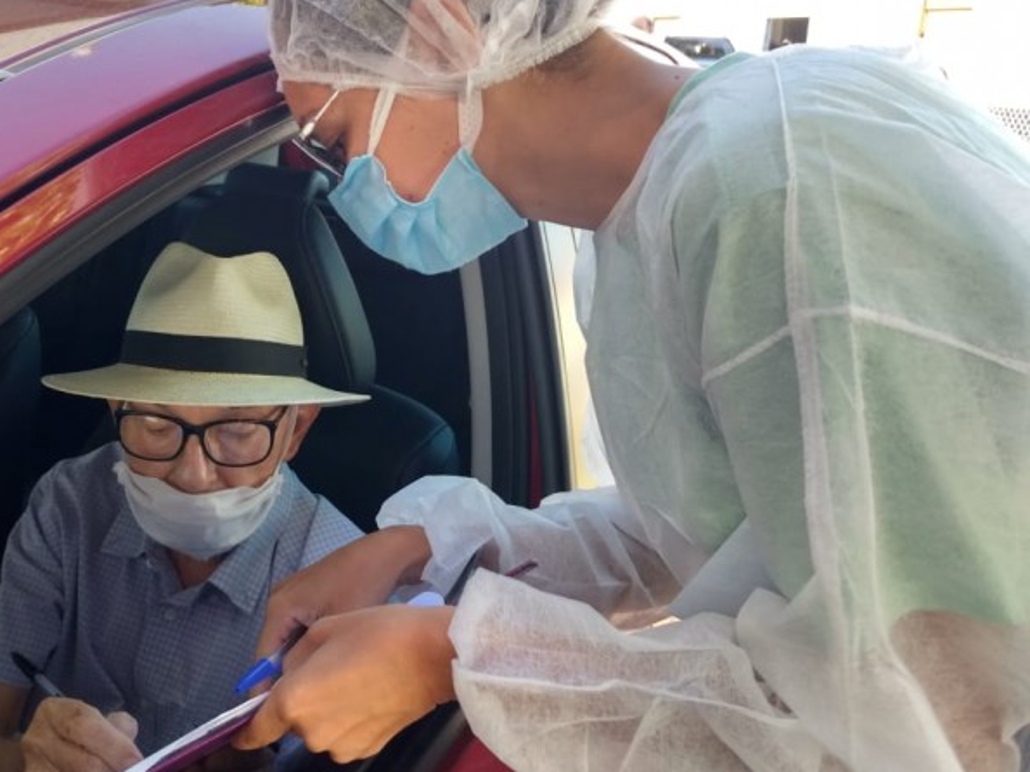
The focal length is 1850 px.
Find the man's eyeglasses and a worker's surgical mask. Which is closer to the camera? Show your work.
Man's eyeglasses: pixel (208, 435), depth ≈ 153.3 cm
Worker's surgical mask: pixel (433, 217), depth ≈ 135.5 cm
Comparison: 135.5 < 153.3
Answer: worker's surgical mask
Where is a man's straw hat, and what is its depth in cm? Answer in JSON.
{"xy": [210, 336], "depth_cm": 155.1}
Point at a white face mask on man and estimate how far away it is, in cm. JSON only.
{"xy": [198, 513], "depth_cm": 152.5}
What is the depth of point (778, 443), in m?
1.049
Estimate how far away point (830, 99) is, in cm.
107.7
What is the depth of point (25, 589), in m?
1.541
